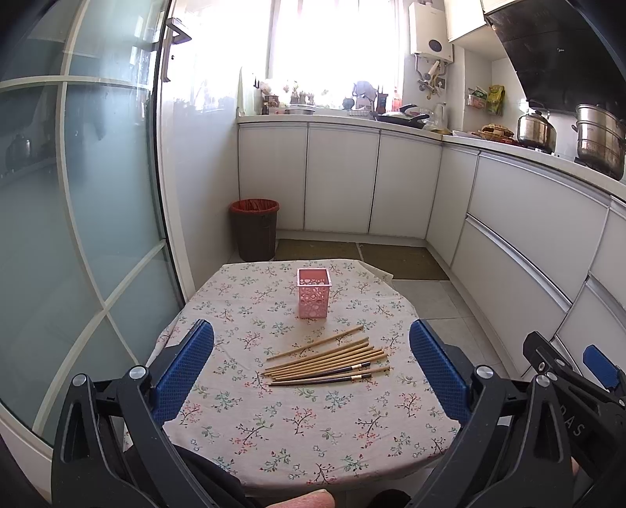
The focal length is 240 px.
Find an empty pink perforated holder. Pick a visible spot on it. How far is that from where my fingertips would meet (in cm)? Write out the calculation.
Where the fingertips would meet: at (312, 318), depth ≈ 13.1 cm
Empty pink perforated holder: at (313, 293), depth ≈ 54.5 cm
Forward = object depth - fingertip depth = 54.5 - 13.1 = 41.4 cm
Right of the fingertips ≈ 0.1 cm
Down from the fingertips ≈ 5.2 cm
Total distance = √(forward² + right² + down²) = √(41.4² + 0.1² + 5.2²) = 41.7 cm
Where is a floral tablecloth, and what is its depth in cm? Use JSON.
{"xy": [274, 426], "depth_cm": 32.8}
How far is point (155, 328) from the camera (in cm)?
46.9
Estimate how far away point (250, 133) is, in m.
1.216
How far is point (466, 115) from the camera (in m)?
1.259
